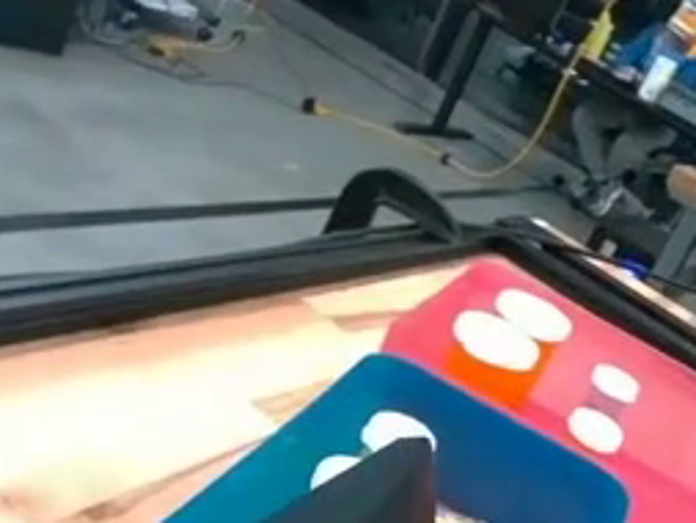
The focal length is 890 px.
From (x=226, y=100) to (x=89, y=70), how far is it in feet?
1.61

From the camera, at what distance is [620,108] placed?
3.64 meters

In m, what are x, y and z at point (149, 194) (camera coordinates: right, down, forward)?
(-0.513, -0.178, 2.624)

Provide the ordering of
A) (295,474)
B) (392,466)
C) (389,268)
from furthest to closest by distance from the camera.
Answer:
(389,268) → (295,474) → (392,466)

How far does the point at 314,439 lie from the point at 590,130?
359.5 cm

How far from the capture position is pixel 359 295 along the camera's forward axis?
595 mm

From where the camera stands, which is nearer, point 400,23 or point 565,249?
point 565,249

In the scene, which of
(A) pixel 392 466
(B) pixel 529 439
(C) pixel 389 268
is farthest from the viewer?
(C) pixel 389 268

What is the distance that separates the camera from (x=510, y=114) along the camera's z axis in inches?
163.63

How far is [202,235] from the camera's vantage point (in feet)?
8.29

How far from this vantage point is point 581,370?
1.737ft

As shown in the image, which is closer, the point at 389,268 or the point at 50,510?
the point at 50,510

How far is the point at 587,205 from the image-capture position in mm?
3773

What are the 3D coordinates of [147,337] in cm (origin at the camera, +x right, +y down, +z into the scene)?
(-9.2, 3.7, 45.7)

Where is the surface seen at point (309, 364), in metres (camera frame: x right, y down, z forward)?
(-0.018, 0.055, 0.493)

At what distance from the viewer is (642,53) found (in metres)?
3.44

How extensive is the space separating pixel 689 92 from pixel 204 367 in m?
3.33

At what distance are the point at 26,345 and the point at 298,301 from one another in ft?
0.56

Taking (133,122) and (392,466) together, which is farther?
(133,122)

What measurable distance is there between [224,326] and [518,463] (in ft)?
0.64

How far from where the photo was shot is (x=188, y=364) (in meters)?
0.45

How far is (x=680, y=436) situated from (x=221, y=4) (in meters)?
4.02

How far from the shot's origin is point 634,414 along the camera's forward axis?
526 millimetres
